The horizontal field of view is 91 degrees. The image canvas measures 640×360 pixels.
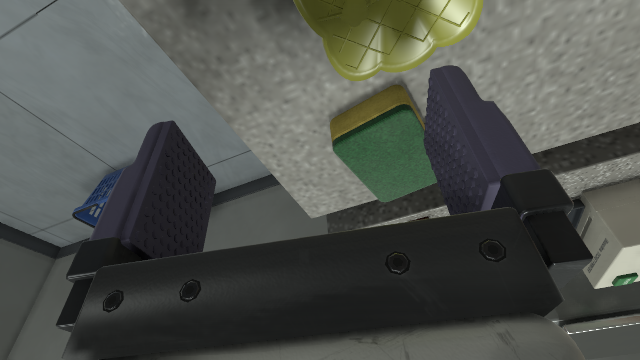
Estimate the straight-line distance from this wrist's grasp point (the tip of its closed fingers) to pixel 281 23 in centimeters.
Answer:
10.4

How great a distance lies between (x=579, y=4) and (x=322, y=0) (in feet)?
0.568

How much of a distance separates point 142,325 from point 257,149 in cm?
22.3

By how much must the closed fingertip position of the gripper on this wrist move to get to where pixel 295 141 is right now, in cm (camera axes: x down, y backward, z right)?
(-1.4, -14.5, -1.6)

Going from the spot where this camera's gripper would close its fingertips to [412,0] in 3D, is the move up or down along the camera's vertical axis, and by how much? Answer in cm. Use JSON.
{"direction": "up", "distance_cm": 6.4}

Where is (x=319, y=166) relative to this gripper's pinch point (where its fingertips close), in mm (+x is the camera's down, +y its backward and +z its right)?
(6, -172, 5)

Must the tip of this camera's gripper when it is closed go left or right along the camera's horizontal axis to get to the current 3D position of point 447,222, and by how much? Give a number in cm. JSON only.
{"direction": "right", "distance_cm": 3.1}

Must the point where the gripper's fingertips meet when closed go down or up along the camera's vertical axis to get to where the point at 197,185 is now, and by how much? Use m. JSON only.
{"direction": "down", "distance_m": 0.022}

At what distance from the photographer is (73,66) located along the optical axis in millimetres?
1118

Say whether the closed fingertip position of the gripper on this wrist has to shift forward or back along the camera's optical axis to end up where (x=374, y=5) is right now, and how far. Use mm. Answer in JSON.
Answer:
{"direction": "forward", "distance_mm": 18}

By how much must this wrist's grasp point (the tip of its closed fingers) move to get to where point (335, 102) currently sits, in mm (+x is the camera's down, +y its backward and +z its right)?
(-41, -116, 17)

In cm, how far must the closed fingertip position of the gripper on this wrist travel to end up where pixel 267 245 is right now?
6.9

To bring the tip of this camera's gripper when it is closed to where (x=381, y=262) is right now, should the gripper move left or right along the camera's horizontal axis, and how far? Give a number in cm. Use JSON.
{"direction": "right", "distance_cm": 1.7}

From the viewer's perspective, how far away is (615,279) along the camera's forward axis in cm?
38.1

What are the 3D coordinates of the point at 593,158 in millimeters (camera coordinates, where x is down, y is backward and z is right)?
(-22, -333, 286)

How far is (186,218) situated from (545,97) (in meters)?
0.280

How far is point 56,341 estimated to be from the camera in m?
1.581

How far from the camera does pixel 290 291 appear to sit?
6.3 cm

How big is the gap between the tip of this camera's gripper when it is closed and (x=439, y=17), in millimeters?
90

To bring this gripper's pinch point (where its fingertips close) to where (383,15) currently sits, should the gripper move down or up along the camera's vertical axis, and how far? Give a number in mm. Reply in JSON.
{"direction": "up", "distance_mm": 59}
